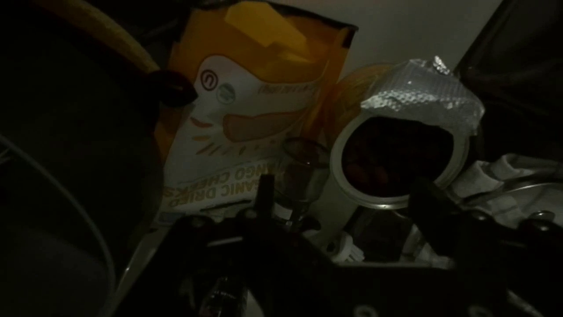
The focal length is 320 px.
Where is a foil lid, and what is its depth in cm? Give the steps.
Position in the image: (419, 93)
Edge pixels: (379, 80), (481, 102)
Apparent size = sqrt((481 - 379)**2 + (102 - 80)**2) = 104 px
Real size ~ 6.1 cm
Distance = focal length * real size / apparent size = 320 * 6.1 / 104 = 18.8 cm
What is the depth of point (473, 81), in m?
0.234
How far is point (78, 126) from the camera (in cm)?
13.4
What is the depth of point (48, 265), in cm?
22.6
